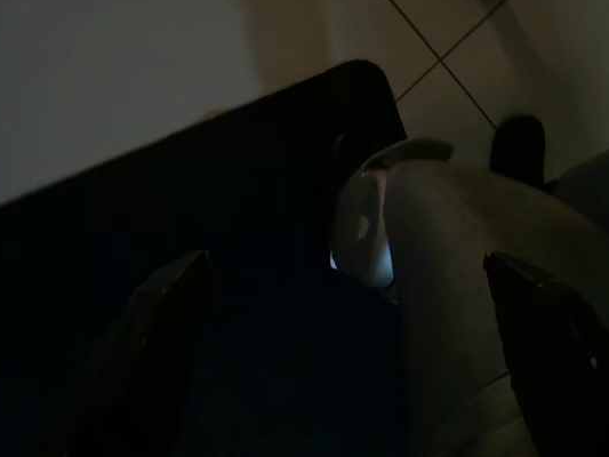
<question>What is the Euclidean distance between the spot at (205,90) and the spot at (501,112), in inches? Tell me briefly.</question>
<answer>Between the spot at (205,90) and the spot at (501,112), the distance is 15.5 inches.</answer>
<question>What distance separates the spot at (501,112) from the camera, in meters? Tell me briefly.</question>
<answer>The spot at (501,112) appears at a camera distance of 0.605 meters.</answer>
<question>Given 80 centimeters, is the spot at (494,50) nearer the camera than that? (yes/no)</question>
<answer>Yes.</answer>
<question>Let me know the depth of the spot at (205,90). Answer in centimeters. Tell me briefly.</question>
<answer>The estimated depth of the spot at (205,90) from the camera is 55.6 centimeters.</answer>
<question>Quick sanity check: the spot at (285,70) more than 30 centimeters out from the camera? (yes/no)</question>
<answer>Yes.</answer>
